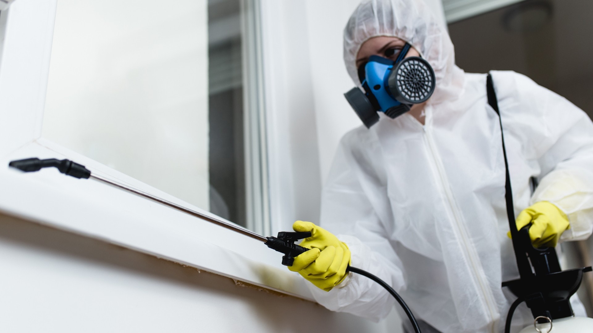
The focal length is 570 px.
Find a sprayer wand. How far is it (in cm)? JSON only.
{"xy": [272, 243], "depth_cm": 82.8}
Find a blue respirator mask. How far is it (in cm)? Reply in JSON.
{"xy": [391, 86], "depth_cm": 109.3}
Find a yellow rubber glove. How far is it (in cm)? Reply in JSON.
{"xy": [321, 257], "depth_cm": 91.0}
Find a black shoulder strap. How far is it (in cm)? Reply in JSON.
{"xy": [507, 187], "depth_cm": 108.2}
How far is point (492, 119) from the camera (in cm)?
118.7
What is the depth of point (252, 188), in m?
1.298
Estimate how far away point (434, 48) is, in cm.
121.1
